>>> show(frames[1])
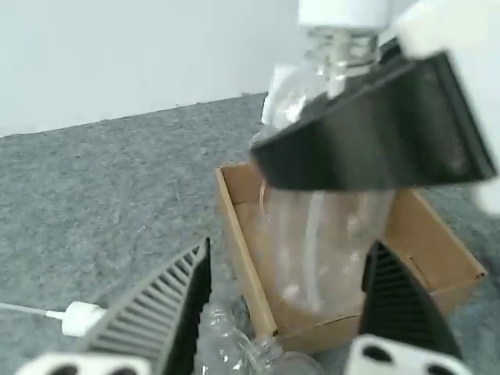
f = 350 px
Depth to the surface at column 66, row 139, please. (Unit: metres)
0.376 meters

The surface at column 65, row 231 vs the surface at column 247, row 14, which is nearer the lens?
The surface at column 65, row 231

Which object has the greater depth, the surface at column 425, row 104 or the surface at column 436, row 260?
The surface at column 436, row 260

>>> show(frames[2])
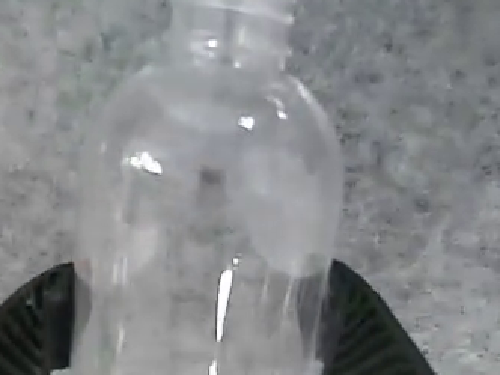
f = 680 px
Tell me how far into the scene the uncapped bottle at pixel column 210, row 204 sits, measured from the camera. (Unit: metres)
0.133 meters

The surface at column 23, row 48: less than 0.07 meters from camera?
Nope

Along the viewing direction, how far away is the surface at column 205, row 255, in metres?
0.136 meters

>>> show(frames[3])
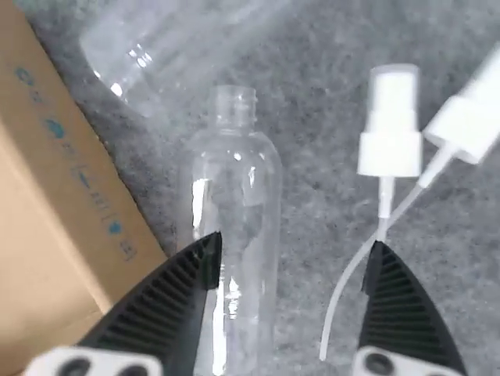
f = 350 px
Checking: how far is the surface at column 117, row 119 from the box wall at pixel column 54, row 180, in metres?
0.049 meters

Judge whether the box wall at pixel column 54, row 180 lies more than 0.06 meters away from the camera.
Yep

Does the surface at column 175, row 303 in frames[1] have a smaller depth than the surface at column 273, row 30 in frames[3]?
Yep

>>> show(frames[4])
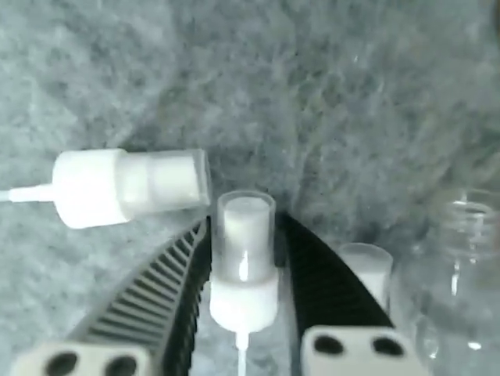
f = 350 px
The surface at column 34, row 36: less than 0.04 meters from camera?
Nope

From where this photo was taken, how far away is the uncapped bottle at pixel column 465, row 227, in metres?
0.120 meters

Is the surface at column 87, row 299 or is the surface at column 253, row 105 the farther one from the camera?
The surface at column 87, row 299

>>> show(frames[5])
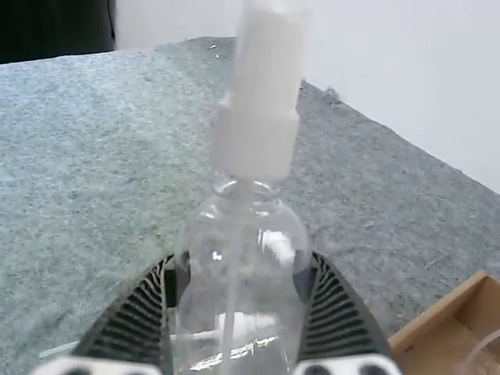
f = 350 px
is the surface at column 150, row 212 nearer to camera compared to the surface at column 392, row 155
Yep

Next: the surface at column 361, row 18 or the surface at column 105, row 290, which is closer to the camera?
The surface at column 105, row 290

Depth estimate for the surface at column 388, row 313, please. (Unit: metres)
0.262 meters

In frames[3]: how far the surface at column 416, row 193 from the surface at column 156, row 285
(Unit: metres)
0.112 meters

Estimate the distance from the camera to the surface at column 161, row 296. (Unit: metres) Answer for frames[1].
0.094 meters

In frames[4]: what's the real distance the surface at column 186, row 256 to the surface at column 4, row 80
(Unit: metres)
0.076 meters

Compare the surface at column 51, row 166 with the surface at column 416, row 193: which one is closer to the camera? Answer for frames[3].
The surface at column 51, row 166

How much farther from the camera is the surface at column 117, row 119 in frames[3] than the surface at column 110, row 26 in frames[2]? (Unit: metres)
0.031 meters

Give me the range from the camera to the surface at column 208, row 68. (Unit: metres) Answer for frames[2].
0.126 meters

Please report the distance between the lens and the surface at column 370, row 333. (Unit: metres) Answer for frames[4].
0.078 meters

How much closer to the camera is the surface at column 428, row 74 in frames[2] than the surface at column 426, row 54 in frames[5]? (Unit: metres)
0.257 meters

